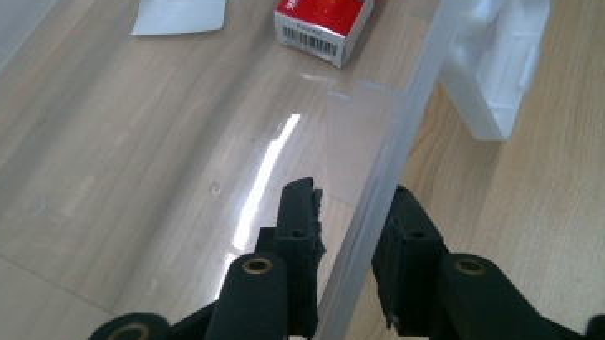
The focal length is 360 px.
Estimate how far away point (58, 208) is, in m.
0.176
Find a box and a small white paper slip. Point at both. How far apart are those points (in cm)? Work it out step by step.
Box: pixel (320, 15), depth ≈ 17.7 cm
Small white paper slip: pixel (173, 12), depth ≈ 21.0 cm
Offset across the image ≈ 8.7 cm
Depth offset = 21.0 - 17.7 = 3.3 cm
Total distance = √(offset across the image² + depth offset²) = √(8.7² + 3.3²) = 9.3 cm
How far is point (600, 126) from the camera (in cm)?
18.2
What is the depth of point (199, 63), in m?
0.199
